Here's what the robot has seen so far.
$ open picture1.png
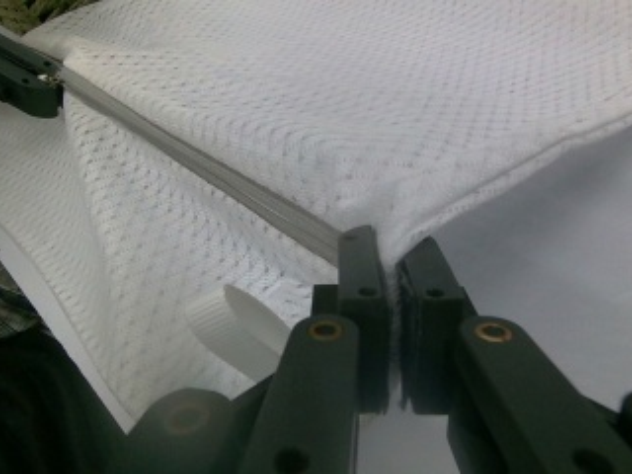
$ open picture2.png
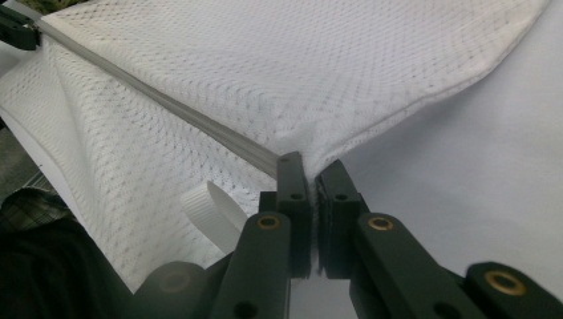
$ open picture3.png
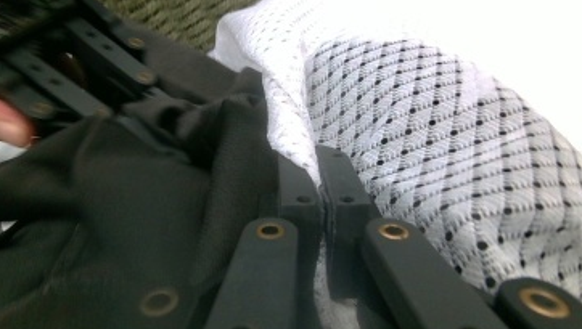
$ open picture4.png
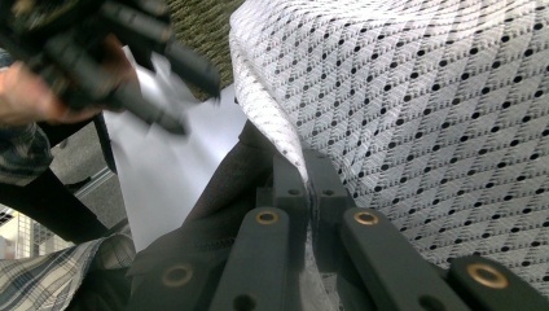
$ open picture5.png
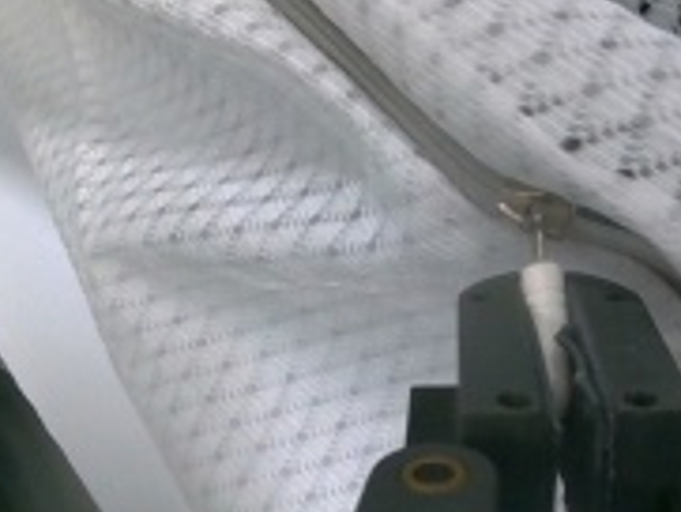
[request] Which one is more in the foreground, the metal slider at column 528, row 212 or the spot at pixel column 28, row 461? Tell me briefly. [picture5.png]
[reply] It's the metal slider at column 528, row 212.
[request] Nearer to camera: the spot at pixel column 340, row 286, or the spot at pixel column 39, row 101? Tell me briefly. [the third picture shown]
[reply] It looks like the spot at pixel column 340, row 286 is nearer.
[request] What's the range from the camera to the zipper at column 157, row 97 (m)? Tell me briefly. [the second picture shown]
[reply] The camera is 0.194 meters from the zipper at column 157, row 97.
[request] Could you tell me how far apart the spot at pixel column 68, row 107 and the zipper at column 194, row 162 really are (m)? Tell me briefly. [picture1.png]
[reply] Roughly 0.102 meters.
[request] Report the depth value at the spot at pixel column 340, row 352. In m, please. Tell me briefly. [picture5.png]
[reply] Approximately 0.151 meters.
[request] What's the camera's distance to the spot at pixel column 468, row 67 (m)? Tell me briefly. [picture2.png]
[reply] 0.171 meters from the camera.
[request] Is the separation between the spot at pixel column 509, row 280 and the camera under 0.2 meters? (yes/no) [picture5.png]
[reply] Yes
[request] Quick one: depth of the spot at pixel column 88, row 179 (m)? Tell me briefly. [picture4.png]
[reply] Estimated at 1.381 meters.
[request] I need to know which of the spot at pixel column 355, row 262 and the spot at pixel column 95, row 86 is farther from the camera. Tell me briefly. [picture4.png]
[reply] The spot at pixel column 95, row 86.
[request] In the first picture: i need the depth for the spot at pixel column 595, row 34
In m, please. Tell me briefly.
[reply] Around 0.195 meters.
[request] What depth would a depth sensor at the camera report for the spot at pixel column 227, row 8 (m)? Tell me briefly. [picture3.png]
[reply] Maybe 0.298 meters.
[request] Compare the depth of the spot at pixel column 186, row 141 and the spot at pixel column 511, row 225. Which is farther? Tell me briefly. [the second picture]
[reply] That would be the spot at pixel column 186, row 141.
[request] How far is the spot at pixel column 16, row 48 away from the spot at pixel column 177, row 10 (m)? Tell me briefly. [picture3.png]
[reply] I get 0.147 meters.
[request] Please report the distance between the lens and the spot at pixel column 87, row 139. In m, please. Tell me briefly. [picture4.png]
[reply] Somewhere near 1.602 meters.
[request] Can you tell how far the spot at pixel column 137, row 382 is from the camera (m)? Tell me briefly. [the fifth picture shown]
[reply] I'd say 0.178 meters.
